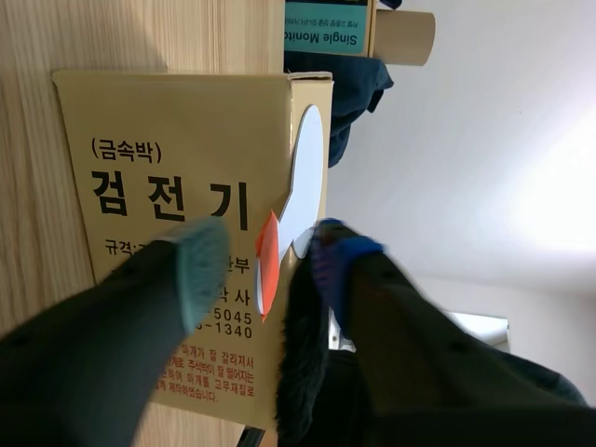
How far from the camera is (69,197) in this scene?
159mm

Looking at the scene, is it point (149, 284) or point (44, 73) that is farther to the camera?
point (44, 73)

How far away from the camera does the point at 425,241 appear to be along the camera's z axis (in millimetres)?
1935

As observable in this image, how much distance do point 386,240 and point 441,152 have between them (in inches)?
30.41

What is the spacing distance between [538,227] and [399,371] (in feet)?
6.061

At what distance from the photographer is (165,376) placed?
0.189 m

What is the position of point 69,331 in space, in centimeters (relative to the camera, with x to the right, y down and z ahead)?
(-4.1, 1.9, 6.3)

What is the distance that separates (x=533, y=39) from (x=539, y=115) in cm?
27.0

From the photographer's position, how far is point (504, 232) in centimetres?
169.8

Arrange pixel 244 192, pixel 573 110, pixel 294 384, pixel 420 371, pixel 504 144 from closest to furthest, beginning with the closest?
pixel 420 371 < pixel 244 192 < pixel 294 384 < pixel 573 110 < pixel 504 144

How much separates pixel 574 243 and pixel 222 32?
74.06 inches

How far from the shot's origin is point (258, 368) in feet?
0.563

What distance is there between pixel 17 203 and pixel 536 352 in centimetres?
251.0

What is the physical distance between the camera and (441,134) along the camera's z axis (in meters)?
1.255

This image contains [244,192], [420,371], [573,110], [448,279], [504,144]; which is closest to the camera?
[420,371]

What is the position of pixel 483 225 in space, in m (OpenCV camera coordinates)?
(0.838, 0.022, 1.688)

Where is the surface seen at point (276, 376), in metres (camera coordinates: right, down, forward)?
(-0.013, 0.073, 0.170)

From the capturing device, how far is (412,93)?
3.726ft

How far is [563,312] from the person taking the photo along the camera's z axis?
2.098 meters

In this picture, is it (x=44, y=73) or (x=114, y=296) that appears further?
(x=44, y=73)

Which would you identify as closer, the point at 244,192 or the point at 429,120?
the point at 244,192

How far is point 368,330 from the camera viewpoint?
8.4 centimetres

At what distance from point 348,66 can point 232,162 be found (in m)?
0.449
